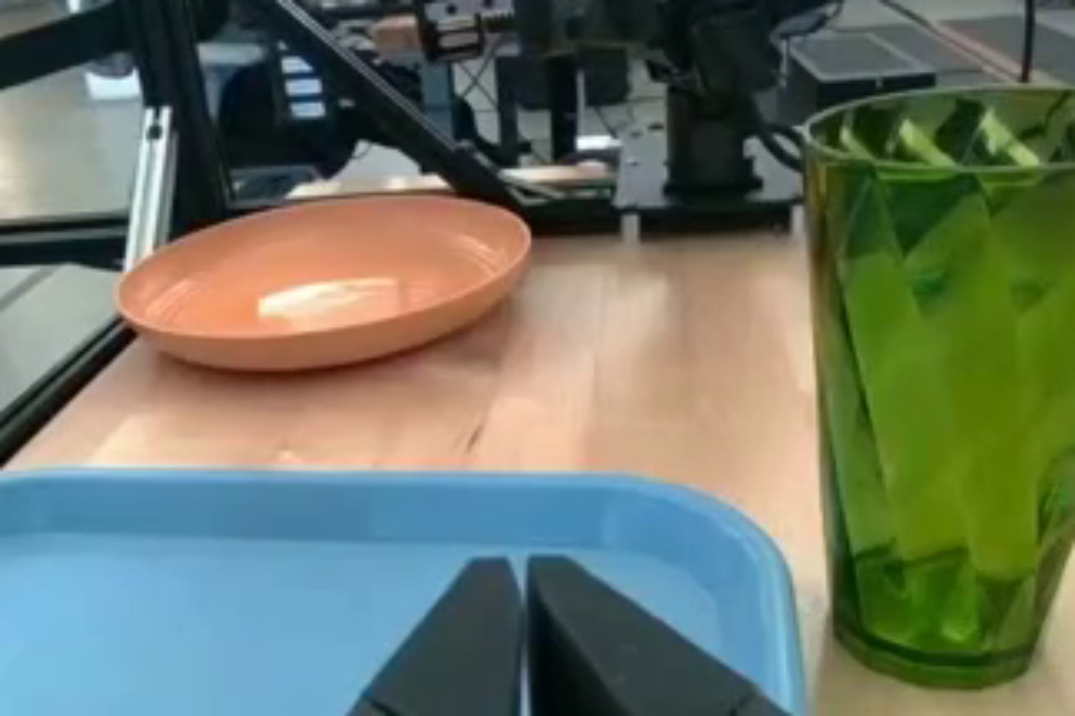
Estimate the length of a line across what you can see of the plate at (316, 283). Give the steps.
Physical span ~ 23.8 cm
Edge pixels: (122, 312), (526, 254)
Span in pixels = sqrt((526 - 122)**2 + (312 - 254)**2) = 408 px
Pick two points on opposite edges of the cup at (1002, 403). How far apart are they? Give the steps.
Physical span ~ 17.1 cm
Edge pixels: (1002, 87), (1002, 681)
Span in pixels = 681 - 87 = 594 px
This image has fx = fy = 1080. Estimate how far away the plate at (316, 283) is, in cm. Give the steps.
Distance from the camera = focal length * physical span / span in pixels = 1080 * 23.8 / 408 = 63.0 cm
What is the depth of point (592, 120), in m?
0.842
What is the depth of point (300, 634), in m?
0.373
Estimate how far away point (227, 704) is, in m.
0.345
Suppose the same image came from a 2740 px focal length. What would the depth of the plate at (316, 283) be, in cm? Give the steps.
Distance from the camera = focal length * physical span / span in pixels = 2740 * 23.8 / 408 = 159.8 cm
